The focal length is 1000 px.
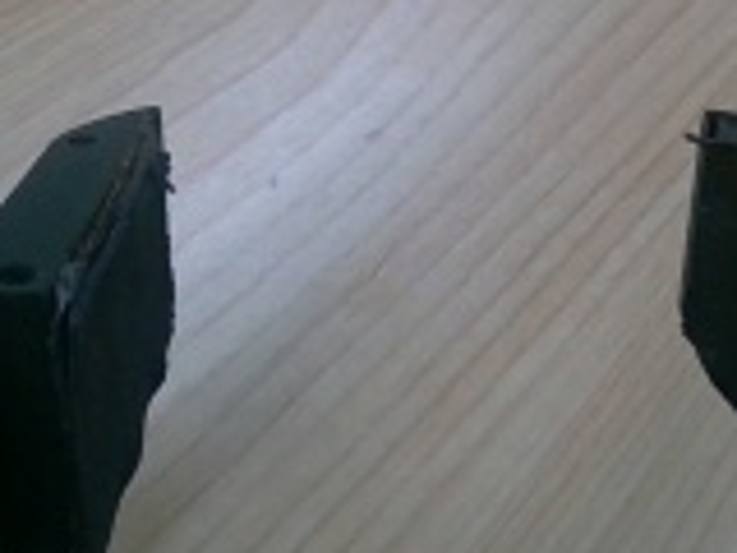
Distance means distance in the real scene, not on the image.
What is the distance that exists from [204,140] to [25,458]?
0.090 meters

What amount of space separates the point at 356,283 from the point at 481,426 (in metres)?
0.028

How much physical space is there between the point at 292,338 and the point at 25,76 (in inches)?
2.36

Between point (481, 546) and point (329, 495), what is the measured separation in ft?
0.074

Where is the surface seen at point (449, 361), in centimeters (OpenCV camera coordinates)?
(1.2, 1.3, 15.5)

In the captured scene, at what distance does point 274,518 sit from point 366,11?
0.287 feet

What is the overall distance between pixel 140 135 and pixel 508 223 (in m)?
0.083

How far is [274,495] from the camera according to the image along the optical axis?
142 mm

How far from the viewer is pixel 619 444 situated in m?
0.156

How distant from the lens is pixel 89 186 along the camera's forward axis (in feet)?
0.284

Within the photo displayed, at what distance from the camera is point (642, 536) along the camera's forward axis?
0.152 meters

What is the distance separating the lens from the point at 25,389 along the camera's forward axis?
0.074 meters

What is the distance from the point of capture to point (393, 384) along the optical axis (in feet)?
0.497

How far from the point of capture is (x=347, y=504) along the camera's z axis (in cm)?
14.4

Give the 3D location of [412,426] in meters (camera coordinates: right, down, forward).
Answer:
(0.006, 0.022, 0.150)

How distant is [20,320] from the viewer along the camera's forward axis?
0.236 feet

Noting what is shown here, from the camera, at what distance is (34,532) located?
7.8 centimetres

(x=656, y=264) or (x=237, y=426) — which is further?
(x=656, y=264)

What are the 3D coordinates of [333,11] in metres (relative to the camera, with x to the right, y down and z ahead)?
(-0.006, -0.047, 0.173)
